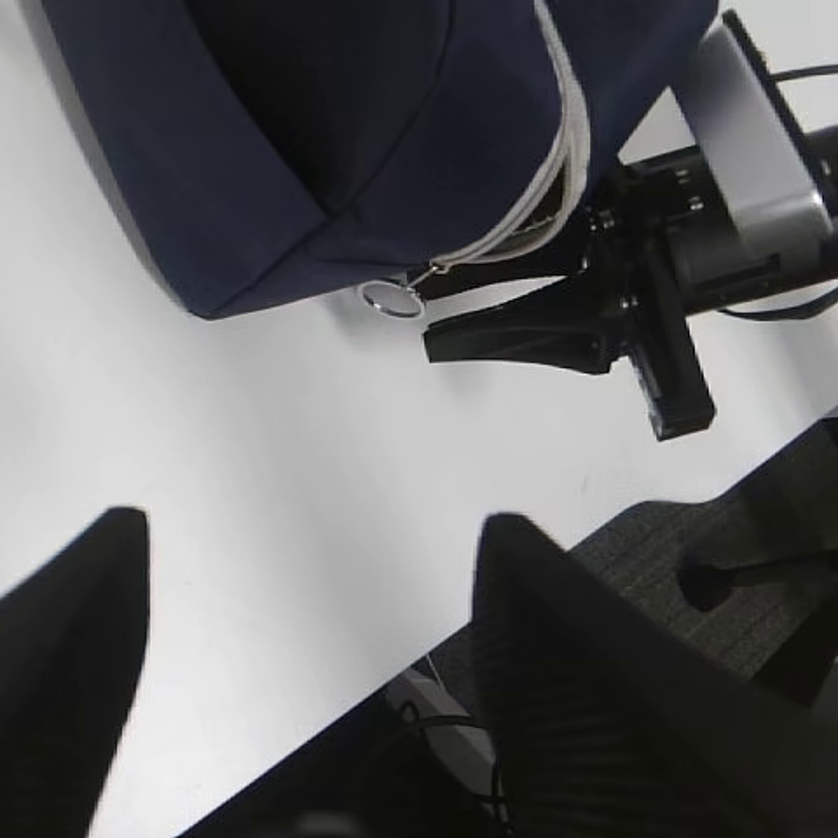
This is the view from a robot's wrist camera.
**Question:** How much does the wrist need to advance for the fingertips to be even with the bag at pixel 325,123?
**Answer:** Counting only the direction the gripper points, the bag at pixel 325,123 is ahead of the jaw tips by 15.3 cm.

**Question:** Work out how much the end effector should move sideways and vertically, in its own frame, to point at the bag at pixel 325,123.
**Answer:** To center the bag at pixel 325,123 on the tool axis, the gripper moves 0.2 cm right and 5.6 cm up.

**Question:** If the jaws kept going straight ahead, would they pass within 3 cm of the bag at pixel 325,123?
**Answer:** nope

